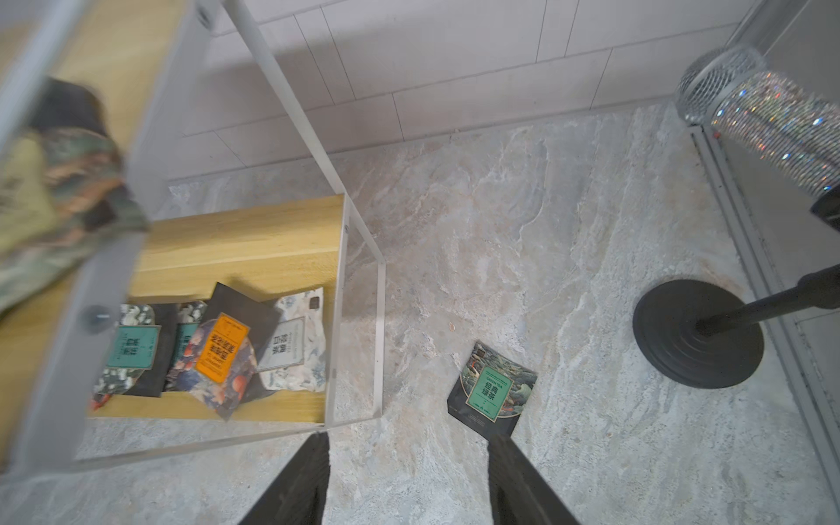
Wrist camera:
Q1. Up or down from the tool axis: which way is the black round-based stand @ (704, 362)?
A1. down

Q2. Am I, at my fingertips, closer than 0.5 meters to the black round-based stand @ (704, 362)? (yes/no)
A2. yes

